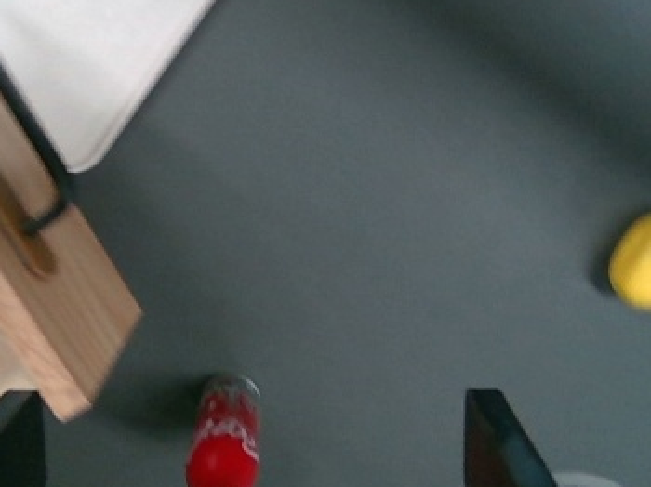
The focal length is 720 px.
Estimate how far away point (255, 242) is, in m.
0.611
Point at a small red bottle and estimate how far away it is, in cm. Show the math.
Pixel: (220, 454)
Opposite edges: (189, 458), (260, 473)
Span in the image = √((260 − 189)² + (473 − 458)²) = 73 px
Real span ≈ 5.2 cm
Depth = focal length × real span / span in the image = 720 × 5.2 / 73 = 51.3 cm
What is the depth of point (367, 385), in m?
0.629
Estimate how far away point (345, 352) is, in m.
0.625
